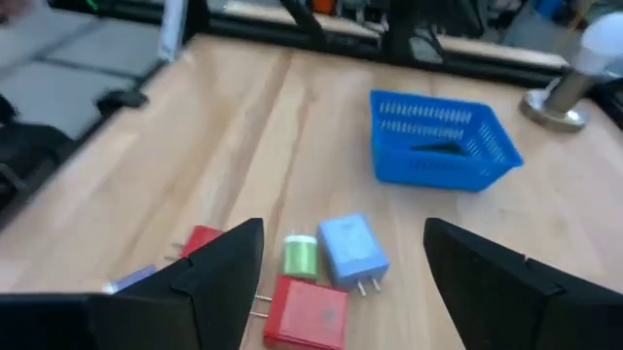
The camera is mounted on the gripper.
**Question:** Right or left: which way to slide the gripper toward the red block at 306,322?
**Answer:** left

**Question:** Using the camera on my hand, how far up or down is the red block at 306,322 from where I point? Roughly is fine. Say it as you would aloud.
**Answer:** down eleven centimetres

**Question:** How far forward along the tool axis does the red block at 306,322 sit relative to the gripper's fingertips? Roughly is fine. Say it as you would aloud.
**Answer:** seven centimetres

